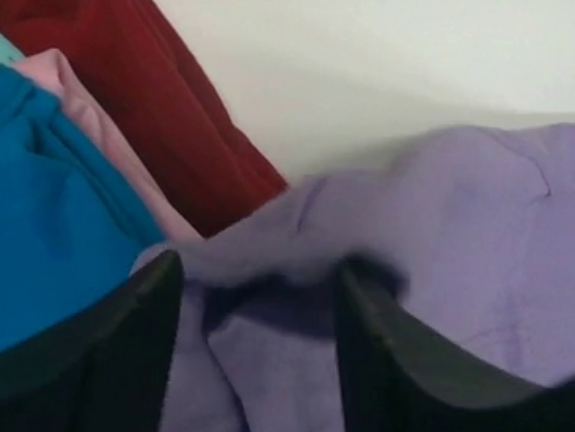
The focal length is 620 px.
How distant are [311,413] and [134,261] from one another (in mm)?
121

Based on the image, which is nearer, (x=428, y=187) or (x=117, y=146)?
(x=117, y=146)

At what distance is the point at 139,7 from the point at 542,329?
0.25m

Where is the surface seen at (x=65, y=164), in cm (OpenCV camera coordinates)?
(-6.8, -1.6, 18.7)

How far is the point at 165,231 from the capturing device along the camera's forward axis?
0.22 metres

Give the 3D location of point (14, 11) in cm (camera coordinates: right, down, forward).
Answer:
(-11.6, -8.7, 25.5)

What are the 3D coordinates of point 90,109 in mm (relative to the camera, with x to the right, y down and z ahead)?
(-72, -39, 222)

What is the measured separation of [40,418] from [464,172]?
270 mm

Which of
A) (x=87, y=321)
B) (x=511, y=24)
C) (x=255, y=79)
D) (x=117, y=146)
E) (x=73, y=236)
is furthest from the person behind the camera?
(x=511, y=24)

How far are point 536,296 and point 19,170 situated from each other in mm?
253

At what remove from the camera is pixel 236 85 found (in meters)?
0.30

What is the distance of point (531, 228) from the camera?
32.0 cm

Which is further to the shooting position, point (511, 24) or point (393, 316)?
point (511, 24)

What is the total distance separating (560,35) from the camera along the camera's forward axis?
0.34m

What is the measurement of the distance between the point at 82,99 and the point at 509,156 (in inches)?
8.16

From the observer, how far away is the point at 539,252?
0.32 meters

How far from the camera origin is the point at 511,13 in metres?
0.33

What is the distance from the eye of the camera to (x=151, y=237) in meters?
0.21

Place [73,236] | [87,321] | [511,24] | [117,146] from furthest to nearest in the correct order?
[511,24] → [117,146] → [73,236] → [87,321]

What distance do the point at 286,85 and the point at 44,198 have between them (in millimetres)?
151

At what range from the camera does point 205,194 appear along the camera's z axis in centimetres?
25.2

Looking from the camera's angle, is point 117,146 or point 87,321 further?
point 117,146

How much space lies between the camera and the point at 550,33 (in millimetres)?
335
